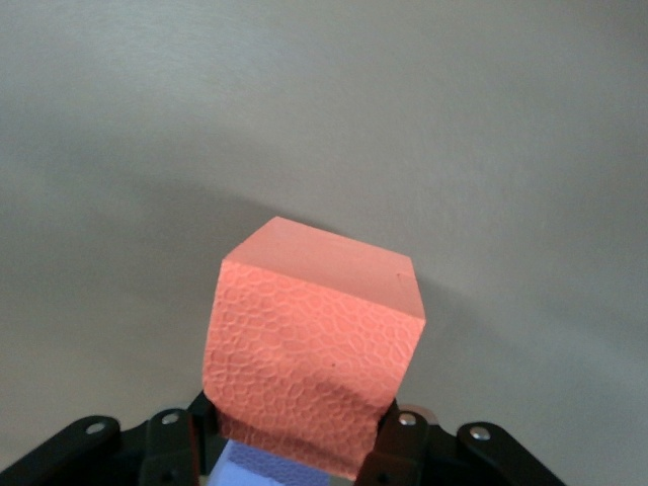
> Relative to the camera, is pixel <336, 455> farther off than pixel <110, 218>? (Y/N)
N
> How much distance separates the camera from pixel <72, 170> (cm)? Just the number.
22.7
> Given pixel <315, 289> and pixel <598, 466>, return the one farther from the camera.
pixel <598, 466>
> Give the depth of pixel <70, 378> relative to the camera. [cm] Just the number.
25.3
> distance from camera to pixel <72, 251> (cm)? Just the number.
23.7
